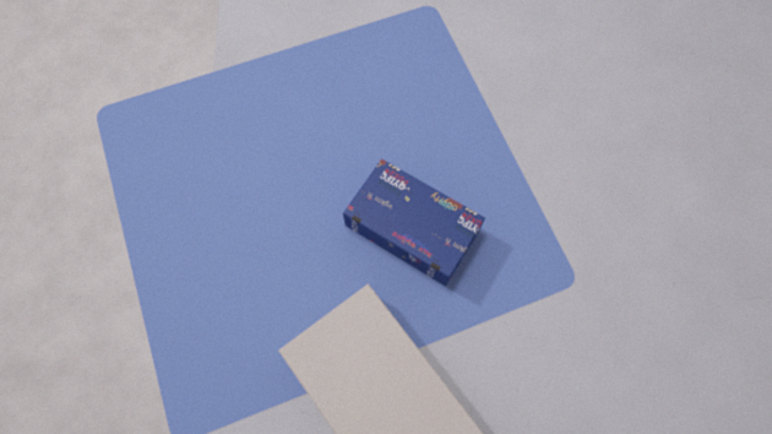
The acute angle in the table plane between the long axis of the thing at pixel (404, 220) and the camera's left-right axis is 32 deg.
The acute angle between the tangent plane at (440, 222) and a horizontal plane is 0 deg.
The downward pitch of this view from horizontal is 69 deg.
